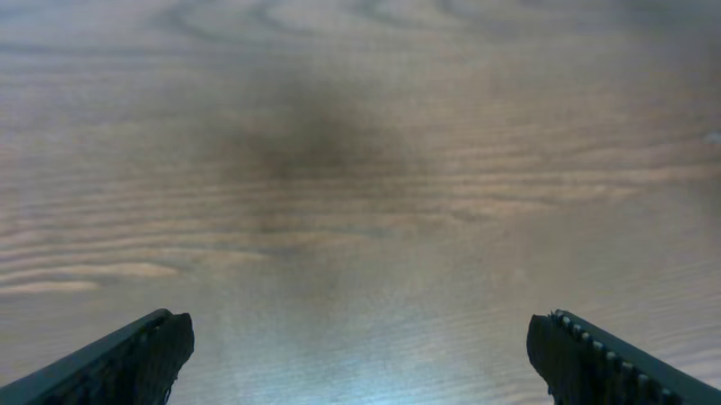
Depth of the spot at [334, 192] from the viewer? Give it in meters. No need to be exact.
Somewhere near 0.33 meters.

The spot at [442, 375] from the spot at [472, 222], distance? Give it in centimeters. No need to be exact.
I get 13 centimeters.

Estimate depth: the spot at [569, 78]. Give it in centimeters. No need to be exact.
Maybe 39 centimeters.

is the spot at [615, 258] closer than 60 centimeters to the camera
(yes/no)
yes

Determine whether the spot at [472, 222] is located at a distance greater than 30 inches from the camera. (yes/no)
no

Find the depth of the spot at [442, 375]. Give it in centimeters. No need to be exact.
Roughly 30 centimeters.

